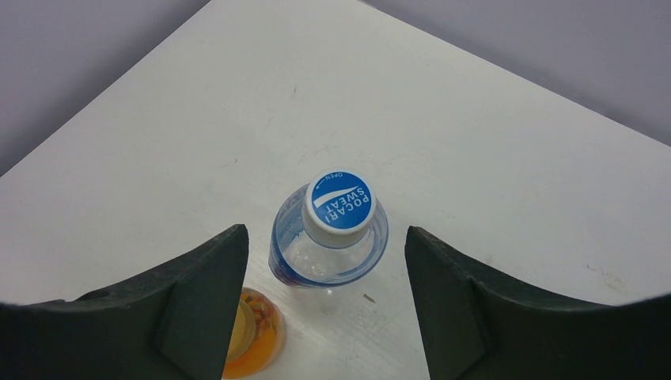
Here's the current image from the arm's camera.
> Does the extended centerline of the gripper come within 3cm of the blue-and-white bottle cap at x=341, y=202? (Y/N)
Y
